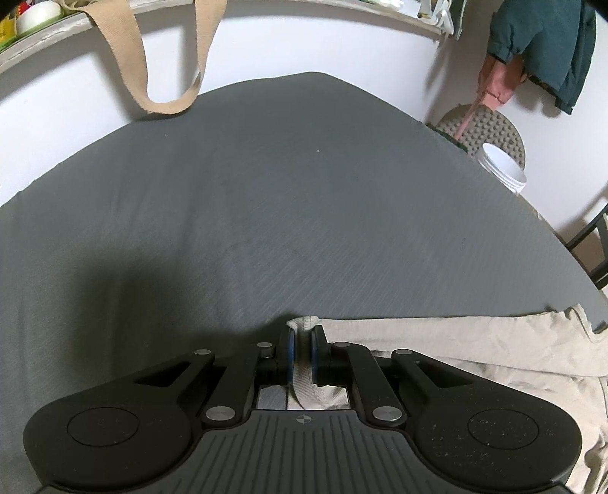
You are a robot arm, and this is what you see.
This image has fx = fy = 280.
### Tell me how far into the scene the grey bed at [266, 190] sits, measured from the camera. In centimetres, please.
24.4 centimetres.

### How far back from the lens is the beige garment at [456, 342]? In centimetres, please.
19.6 centimetres.

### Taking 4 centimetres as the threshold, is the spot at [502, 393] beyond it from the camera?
Yes.

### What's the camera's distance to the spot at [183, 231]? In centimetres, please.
20.7 centimetres.

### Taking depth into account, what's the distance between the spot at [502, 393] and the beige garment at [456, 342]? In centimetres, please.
14.6 centimetres.

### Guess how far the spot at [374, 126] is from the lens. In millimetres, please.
347 millimetres.

